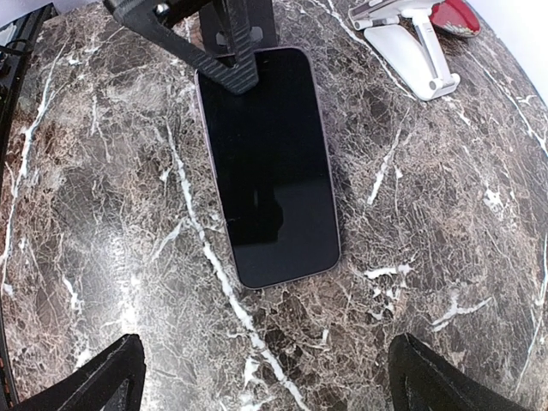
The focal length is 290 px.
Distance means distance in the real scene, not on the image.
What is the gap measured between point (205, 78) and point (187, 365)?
0.596ft

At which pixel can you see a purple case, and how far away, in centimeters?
(269, 162), 17.5 centimeters

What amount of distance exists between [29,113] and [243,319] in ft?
0.96

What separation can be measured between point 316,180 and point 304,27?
205 mm

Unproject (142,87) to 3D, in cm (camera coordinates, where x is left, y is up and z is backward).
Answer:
(12.1, 11.0, -24.0)

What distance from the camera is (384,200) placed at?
0.22 metres

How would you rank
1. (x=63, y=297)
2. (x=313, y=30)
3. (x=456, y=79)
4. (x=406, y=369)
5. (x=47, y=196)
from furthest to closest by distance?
(x=313, y=30), (x=456, y=79), (x=47, y=196), (x=63, y=297), (x=406, y=369)

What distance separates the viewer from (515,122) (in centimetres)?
27.3

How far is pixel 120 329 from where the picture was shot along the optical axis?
0.17 metres

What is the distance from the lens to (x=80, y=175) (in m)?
0.21

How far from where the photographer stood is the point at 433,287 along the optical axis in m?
0.20

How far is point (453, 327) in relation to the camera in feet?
0.63

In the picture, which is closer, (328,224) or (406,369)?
(406,369)

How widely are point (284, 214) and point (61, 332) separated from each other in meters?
0.19

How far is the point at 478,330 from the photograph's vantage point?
19.2 cm

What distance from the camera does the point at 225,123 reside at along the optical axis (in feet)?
0.54

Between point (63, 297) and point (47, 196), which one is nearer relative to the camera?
point (63, 297)

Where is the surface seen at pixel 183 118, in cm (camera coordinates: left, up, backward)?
(7.5, 7.2, -23.1)
